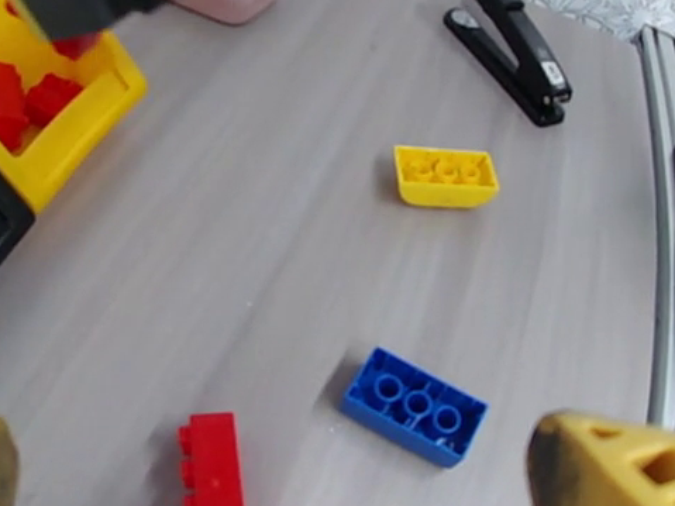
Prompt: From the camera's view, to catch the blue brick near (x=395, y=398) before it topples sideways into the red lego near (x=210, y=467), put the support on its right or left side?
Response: left

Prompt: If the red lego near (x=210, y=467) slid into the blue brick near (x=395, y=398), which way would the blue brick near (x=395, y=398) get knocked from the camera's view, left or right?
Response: right

